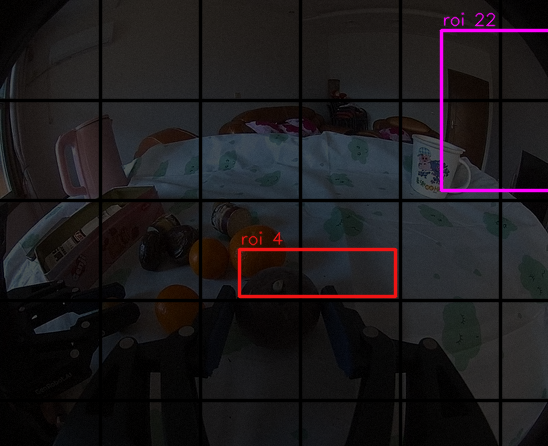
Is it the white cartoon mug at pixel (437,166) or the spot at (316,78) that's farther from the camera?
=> the spot at (316,78)
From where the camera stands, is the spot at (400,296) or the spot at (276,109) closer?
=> the spot at (400,296)
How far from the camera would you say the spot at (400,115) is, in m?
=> about 3.070 m
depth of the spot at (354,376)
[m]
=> about 0.062 m
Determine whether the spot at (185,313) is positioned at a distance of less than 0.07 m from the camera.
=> no
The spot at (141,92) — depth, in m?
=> about 1.581 m
